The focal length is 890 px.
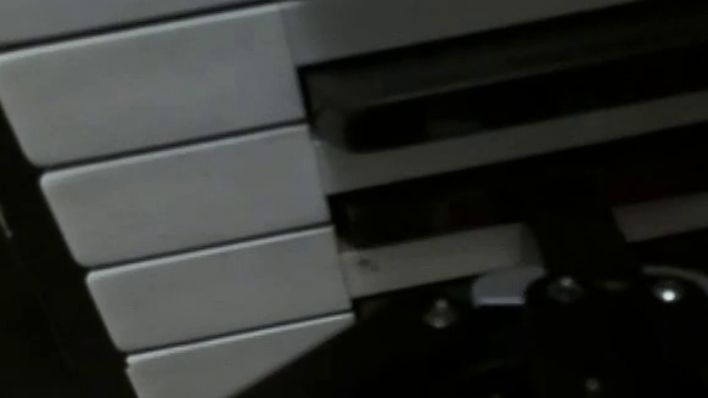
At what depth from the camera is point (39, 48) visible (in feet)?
0.475

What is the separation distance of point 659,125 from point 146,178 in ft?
0.309

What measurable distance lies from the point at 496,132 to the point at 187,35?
5.7cm

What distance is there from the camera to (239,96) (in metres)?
0.152

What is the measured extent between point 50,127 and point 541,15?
85 mm

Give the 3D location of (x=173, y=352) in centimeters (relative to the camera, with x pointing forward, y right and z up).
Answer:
(18.6, -3.7, -3.1)

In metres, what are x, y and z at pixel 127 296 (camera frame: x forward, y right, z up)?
(0.176, -0.044, -0.019)

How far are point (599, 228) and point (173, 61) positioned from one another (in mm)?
77

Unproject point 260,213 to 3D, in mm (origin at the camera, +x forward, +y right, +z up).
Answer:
(167, -17, -3)

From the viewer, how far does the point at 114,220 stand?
16.5cm

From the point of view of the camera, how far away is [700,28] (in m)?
0.147

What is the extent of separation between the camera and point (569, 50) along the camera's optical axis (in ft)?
0.483

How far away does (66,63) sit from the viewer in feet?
0.480

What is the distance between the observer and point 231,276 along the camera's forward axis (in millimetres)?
175

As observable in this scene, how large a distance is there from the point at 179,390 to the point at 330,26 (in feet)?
0.292

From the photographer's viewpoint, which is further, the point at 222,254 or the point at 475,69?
the point at 222,254

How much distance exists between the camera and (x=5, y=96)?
149mm

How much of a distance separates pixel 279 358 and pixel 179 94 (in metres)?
0.065

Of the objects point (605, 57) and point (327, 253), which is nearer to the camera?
point (605, 57)

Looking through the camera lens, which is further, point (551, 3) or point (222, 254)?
point (222, 254)

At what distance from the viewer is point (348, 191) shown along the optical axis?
0.168 m
